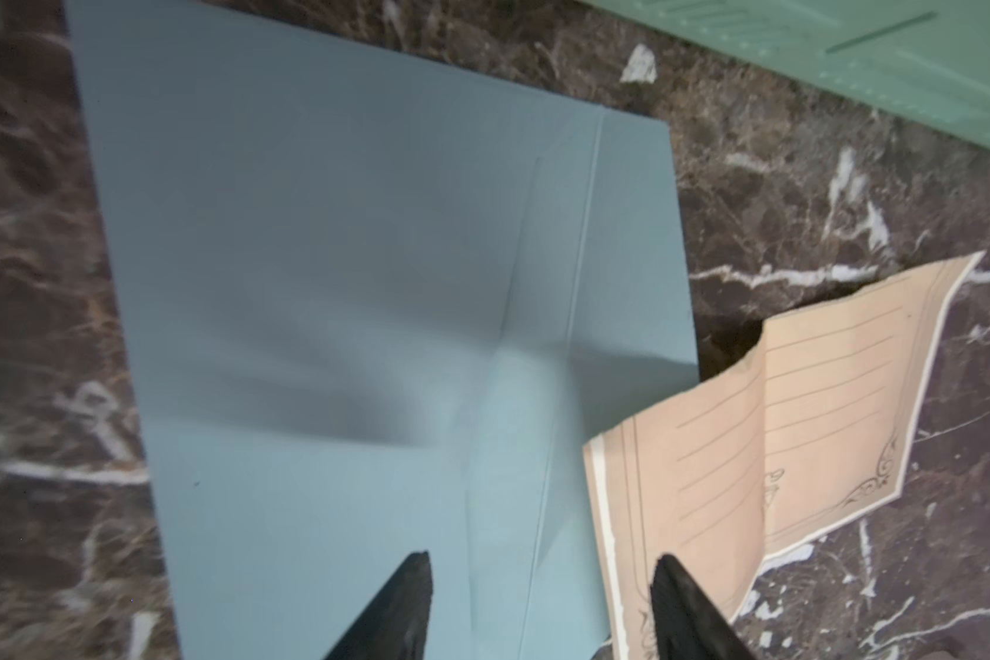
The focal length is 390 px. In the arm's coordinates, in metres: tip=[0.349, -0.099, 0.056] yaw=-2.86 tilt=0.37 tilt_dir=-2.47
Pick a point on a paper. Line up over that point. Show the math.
Paper: at (748, 464)
Going straight down, the gripper lands at: (499, 470)
Gap right in the picture: about 0.096 m
Gap up in the picture: about -0.010 m
Picture right, in the arm's axes = (cos(yaw), sin(yaw)) = (cos(-2.86), sin(-2.86)) = (-0.961, -0.278)
Picture up, in the arm's axes = (-sin(yaw), cos(yaw)) = (0.278, -0.961)
Move = gap right * picture right + gap up * picture up = 0.096 * (-0.961, -0.278) + (-0.010) * (0.278, -0.961) = (-0.095, -0.017) m
Target = tip + move = (0.349, -0.099) + (-0.095, -0.017) = (0.254, -0.116) m
Length of the move = sqrt((-0.095)^2 + (-0.017)^2) = 0.097 m
Already lined up (within 0.02 m)? 0.097 >= 0.02, so no
